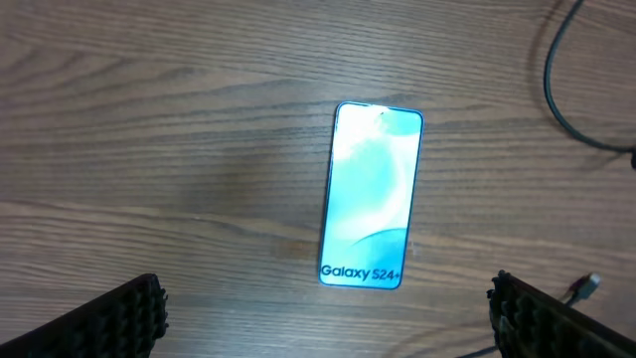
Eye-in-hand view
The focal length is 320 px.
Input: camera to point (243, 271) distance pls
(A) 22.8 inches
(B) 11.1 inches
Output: (B) 11.1 inches
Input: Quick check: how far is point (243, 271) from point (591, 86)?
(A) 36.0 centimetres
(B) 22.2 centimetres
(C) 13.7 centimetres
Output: (A) 36.0 centimetres
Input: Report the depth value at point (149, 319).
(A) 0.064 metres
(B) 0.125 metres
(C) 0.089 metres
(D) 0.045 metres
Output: (C) 0.089 metres
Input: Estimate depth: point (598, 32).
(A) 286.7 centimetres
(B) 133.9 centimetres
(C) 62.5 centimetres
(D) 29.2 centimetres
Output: (D) 29.2 centimetres
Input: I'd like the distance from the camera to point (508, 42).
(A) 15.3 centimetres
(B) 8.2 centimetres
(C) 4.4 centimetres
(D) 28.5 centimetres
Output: (D) 28.5 centimetres
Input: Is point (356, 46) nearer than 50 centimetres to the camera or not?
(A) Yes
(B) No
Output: (A) Yes
